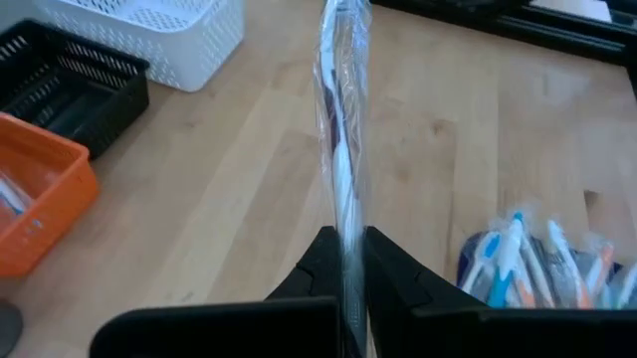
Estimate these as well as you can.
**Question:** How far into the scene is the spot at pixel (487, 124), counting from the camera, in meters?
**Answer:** Depth: 0.386m.

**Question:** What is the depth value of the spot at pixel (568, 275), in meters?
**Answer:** 0.271m from the camera.

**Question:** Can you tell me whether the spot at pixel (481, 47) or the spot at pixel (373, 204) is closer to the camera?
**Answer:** The spot at pixel (373, 204) is in front.

